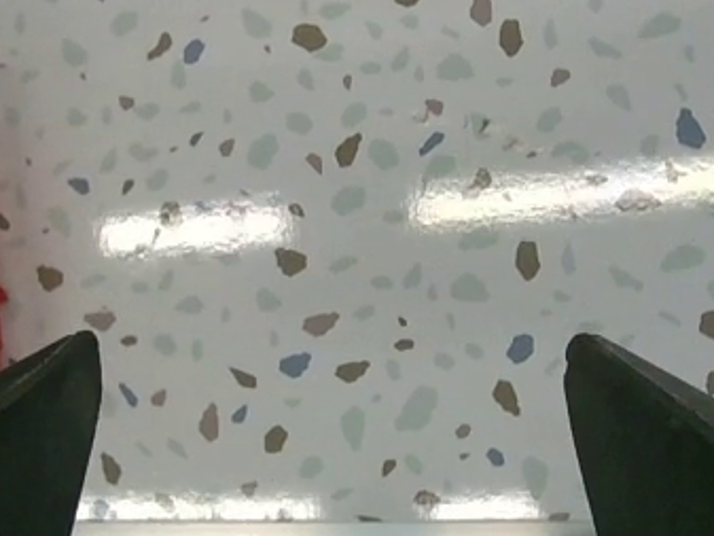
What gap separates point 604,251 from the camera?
0.426 metres

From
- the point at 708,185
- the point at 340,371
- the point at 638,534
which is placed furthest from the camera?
the point at 340,371

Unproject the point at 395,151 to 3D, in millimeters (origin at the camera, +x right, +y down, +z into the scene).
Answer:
(21, -64, 456)

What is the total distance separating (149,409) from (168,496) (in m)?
0.050

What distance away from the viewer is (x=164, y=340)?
0.479m

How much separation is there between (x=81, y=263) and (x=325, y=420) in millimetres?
176

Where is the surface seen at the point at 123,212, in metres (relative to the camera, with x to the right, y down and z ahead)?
(-0.138, -0.033, 0.492)

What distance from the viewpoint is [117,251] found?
1.610ft

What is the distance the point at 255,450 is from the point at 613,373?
0.355 metres

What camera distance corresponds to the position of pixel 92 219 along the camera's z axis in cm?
49.6

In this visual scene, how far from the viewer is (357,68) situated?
46.5 cm

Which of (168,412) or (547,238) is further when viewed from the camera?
(168,412)

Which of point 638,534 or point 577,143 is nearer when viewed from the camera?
point 638,534

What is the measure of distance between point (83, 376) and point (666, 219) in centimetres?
35.0

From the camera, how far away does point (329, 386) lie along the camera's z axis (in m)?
0.454

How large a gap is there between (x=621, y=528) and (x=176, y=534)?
1.279ft

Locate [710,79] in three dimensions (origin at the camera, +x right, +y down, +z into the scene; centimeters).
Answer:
(17.9, -9.5, 42.1)

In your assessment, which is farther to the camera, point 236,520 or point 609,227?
point 236,520

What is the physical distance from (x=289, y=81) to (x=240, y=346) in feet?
0.501

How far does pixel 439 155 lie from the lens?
0.450 meters

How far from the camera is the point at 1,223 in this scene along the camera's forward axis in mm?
511

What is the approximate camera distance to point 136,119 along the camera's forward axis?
1.623 feet

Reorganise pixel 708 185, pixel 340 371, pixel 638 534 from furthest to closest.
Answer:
pixel 340 371 → pixel 708 185 → pixel 638 534
